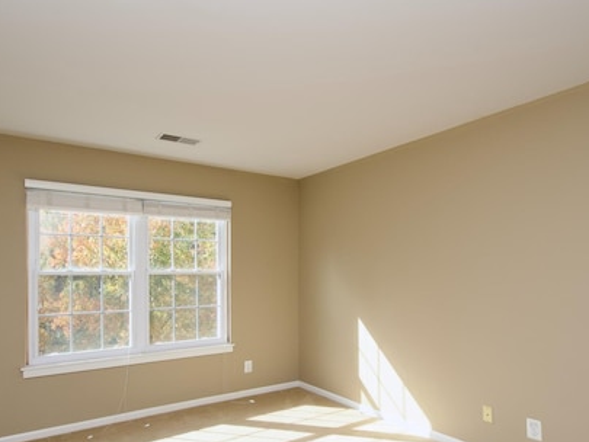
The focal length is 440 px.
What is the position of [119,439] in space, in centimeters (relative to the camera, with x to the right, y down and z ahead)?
(-139, 175, 341)

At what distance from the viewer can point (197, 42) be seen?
2203 mm

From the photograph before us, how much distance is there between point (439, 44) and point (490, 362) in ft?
7.08

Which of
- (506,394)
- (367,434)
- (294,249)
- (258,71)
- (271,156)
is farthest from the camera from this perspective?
(294,249)

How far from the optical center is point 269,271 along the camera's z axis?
4875 mm

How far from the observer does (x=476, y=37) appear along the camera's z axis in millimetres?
2171

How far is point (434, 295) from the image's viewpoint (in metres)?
3.53

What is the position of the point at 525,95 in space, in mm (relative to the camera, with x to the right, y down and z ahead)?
(1443, -775, 2847)

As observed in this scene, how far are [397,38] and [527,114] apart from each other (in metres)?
1.33

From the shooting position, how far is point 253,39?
2179 millimetres

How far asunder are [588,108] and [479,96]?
610mm

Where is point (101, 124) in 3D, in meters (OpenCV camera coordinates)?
(-1.42, -0.70, 3.32)

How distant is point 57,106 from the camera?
298 cm

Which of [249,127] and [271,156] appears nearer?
[249,127]

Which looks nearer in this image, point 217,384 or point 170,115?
point 170,115

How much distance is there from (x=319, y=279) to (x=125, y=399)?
2222mm

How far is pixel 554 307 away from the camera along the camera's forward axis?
9.08 ft

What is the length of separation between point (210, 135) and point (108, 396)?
2423 millimetres

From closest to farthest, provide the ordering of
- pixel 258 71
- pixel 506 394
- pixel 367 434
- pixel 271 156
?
pixel 258 71 < pixel 506 394 < pixel 367 434 < pixel 271 156

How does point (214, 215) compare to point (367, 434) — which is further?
point (214, 215)

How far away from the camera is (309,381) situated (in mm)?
4834

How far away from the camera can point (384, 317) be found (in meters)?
3.95

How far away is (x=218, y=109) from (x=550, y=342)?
8.62ft
